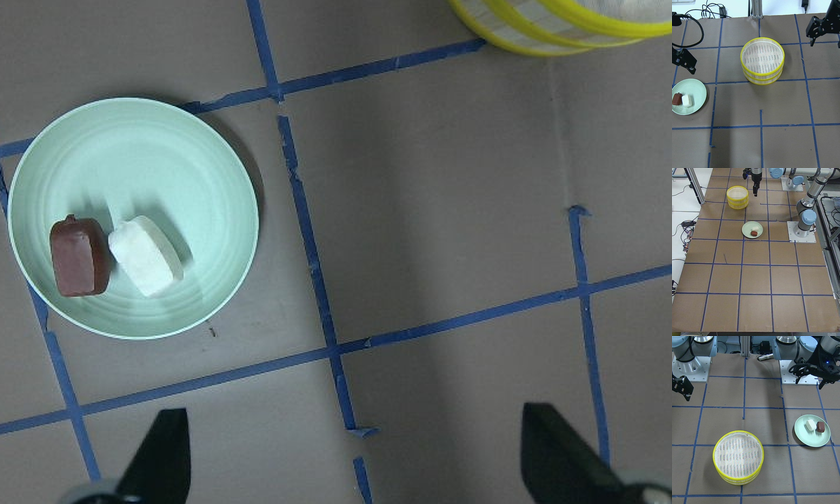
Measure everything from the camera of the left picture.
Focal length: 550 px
### Check the distance from my fingertips to the plate near (131, 153). I need it in cm.
35.5 cm

